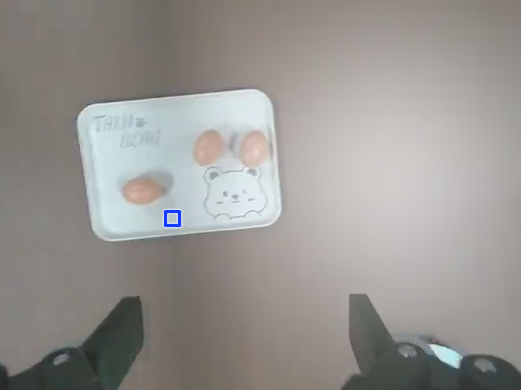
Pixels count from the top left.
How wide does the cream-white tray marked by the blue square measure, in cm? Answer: Around 22.3 cm.
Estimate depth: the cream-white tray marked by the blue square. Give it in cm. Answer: Around 57.6 cm.
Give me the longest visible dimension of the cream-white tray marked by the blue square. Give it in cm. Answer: Around 31.6 cm.
